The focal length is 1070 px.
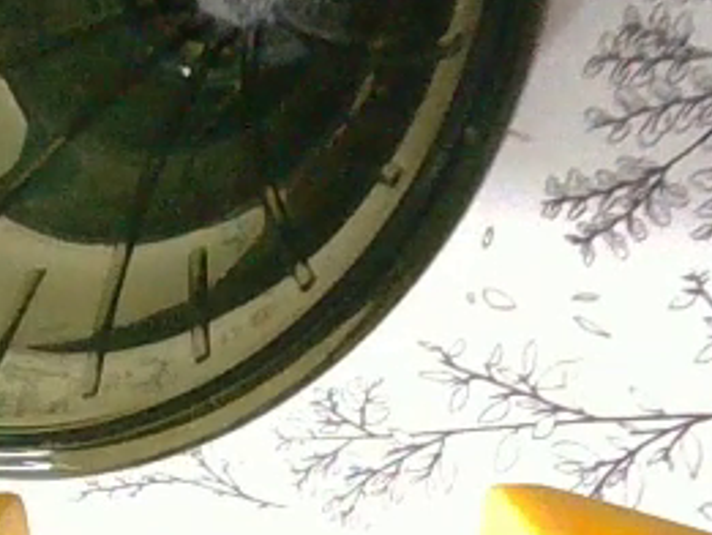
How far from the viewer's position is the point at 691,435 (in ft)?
0.547

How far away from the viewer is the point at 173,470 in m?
0.187

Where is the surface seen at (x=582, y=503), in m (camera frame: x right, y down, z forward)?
(0.018, 0.019, 0.091)

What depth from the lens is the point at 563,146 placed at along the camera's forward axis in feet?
0.535

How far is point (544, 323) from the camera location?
168 mm

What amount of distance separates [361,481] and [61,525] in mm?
57

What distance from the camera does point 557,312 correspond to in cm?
16.8

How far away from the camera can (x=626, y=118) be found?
160 mm

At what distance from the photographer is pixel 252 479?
7.23 inches

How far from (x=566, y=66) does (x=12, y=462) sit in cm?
10.1

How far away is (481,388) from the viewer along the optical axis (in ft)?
0.565

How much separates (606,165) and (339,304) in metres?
0.083

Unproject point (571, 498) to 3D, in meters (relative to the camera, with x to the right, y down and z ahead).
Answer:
(0.017, 0.018, 0.092)

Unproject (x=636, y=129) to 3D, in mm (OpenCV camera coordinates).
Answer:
(41, -21, 160)

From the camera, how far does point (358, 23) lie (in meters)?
0.146
